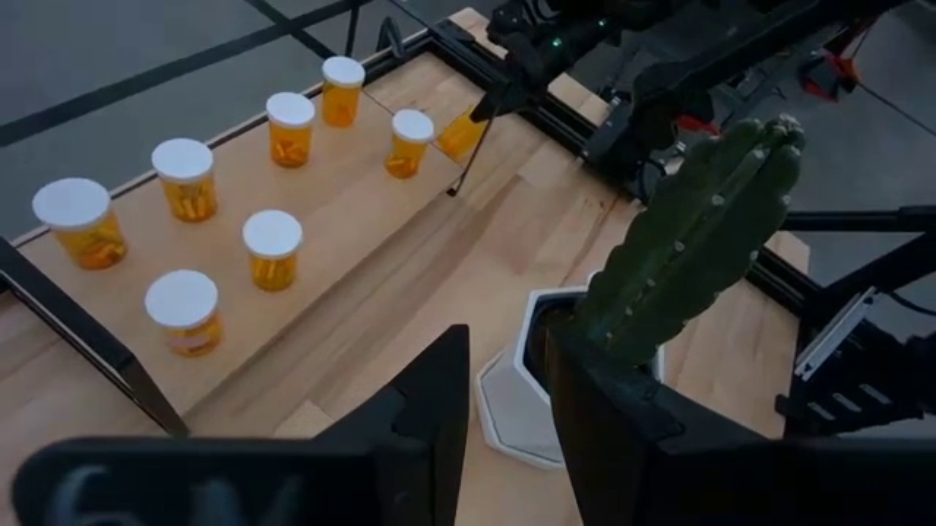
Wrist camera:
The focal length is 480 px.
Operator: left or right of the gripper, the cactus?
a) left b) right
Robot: b) right
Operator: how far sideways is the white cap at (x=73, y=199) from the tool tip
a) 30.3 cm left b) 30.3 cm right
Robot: a) 30.3 cm left
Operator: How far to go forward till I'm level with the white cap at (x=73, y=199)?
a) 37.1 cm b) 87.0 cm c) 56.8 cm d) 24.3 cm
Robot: d) 24.3 cm
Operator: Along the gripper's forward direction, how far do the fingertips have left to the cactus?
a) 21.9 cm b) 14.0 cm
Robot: b) 14.0 cm
